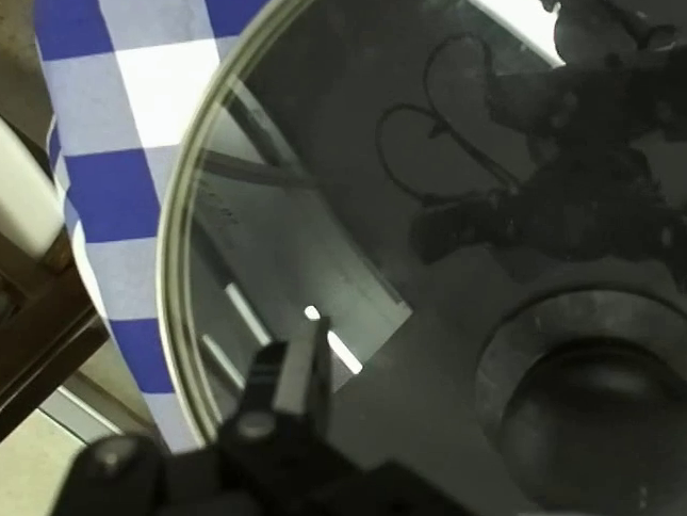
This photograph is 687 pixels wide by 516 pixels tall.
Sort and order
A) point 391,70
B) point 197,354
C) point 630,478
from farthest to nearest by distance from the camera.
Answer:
point 197,354, point 391,70, point 630,478

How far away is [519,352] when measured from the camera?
0.176 m

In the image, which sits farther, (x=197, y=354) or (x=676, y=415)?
(x=197, y=354)

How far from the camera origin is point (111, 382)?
121.2 centimetres

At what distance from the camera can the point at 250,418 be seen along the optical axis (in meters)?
0.117

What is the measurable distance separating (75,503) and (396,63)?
0.132 meters

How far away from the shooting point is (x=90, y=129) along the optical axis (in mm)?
338

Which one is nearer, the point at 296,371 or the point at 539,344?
the point at 296,371

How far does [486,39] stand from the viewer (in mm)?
188

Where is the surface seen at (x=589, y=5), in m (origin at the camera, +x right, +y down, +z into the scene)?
(0.058, -0.059, 0.181)

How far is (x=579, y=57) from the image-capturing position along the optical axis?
0.188m

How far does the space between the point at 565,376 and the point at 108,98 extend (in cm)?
23.9

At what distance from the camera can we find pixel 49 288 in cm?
70.1

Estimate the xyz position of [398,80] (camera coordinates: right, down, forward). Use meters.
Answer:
(0.014, -0.045, 0.197)

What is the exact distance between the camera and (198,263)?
0.742ft

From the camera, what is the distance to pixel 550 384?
0.539 feet

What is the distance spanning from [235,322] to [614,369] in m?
0.112

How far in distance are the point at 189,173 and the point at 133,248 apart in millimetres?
149

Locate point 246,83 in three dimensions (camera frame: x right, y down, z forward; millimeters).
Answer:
(-25, -44, 201)

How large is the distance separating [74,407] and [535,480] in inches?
44.51

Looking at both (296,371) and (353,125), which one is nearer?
(296,371)

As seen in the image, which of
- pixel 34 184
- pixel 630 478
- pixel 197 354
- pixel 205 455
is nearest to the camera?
pixel 205 455

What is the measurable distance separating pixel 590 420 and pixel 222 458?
8.2 centimetres
